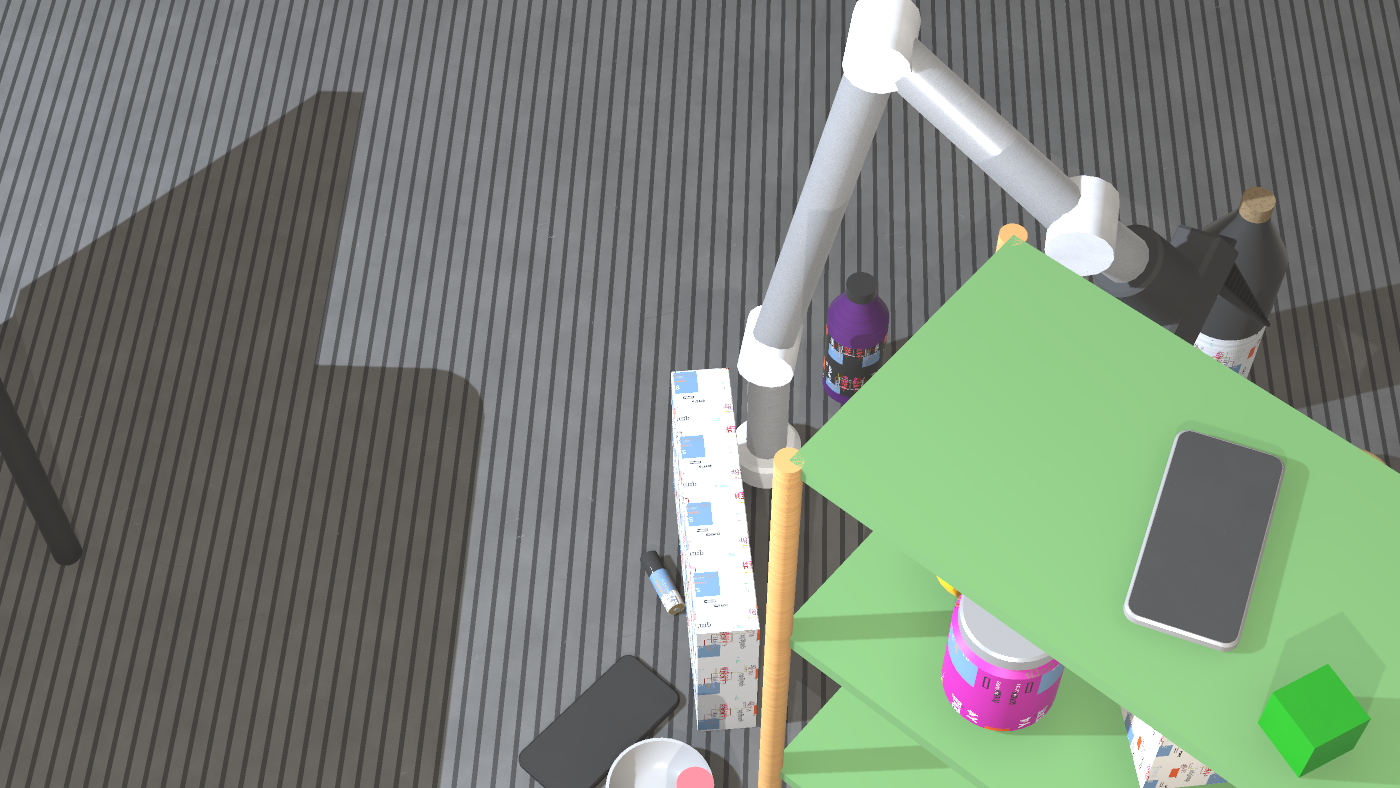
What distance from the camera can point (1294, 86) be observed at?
2.394 m

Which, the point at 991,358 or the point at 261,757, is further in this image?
the point at 261,757

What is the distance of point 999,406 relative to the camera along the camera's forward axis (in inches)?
52.01

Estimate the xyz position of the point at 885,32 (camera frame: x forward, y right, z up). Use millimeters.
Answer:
(1566, 139, 271)

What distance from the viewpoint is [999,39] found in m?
2.438

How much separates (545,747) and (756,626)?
0.868ft

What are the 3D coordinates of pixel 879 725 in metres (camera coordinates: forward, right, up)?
(1.679, 0.144, -0.266)

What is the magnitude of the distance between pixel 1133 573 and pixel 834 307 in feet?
2.765

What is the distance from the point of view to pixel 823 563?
203.4 centimetres

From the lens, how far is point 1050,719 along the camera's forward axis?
143.9 cm

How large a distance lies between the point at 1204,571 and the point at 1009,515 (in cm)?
12.0

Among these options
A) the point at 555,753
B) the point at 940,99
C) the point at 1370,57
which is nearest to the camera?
the point at 940,99

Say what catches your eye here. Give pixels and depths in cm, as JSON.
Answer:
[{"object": "battery", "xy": [662, 582], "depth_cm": 200.2}, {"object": "phone", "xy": [1205, 540], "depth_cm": 125.5}]

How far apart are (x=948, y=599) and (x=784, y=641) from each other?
0.403 ft

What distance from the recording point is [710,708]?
1.894m

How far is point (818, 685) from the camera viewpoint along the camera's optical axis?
195.9 centimetres

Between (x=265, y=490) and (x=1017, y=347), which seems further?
(x=265, y=490)

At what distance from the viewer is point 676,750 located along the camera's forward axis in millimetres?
1900
